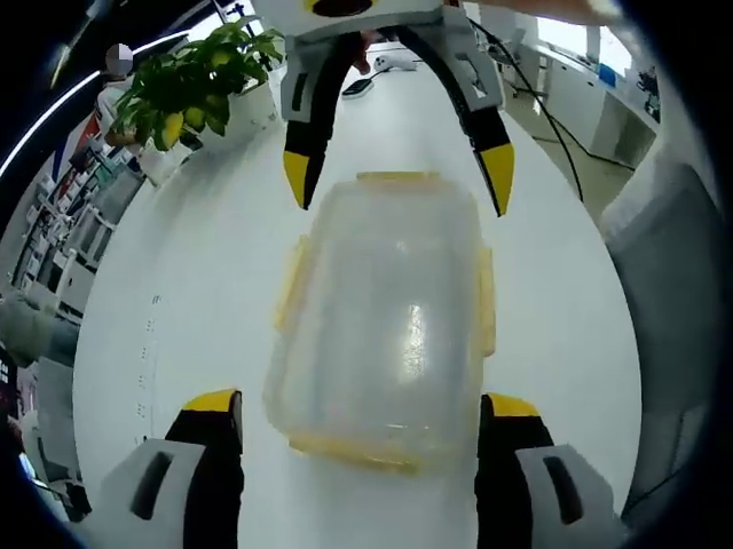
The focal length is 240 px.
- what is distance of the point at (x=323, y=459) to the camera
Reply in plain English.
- The depth is 147 mm.
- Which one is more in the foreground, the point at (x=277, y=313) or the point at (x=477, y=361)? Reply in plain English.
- The point at (x=477, y=361) is closer.
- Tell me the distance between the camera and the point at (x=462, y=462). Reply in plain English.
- Its depth is about 127 mm.
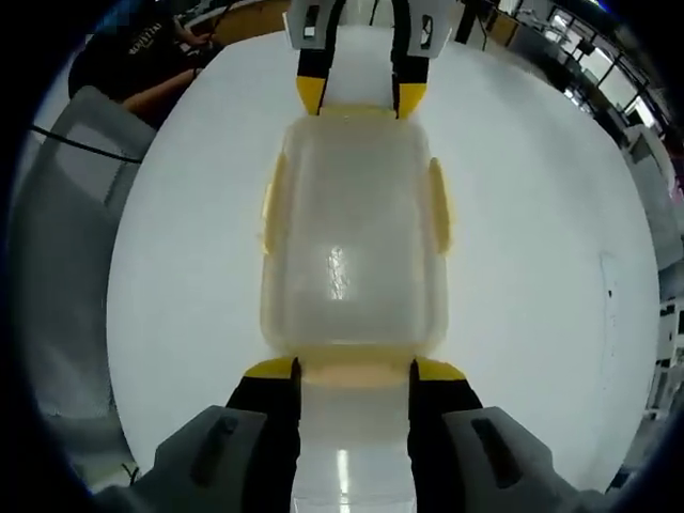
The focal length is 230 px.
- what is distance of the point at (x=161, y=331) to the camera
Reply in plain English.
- The depth is 127 mm.
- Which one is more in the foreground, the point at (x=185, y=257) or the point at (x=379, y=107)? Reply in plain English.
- The point at (x=185, y=257) is closer.
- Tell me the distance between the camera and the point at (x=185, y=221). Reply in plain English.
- Its depth is about 148 mm.
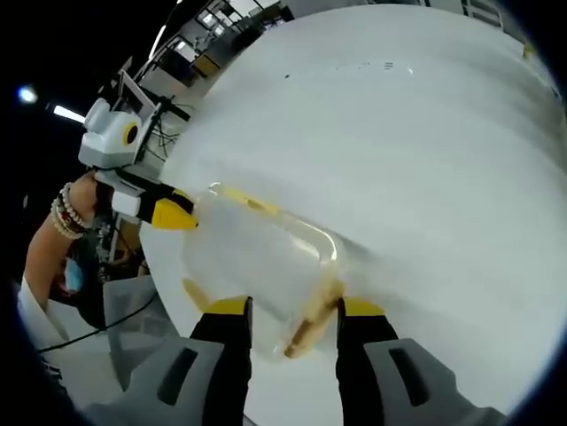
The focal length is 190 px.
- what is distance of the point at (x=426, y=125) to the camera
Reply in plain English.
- The depth is 155 mm.
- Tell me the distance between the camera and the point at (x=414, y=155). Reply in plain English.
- Its depth is about 158 mm.
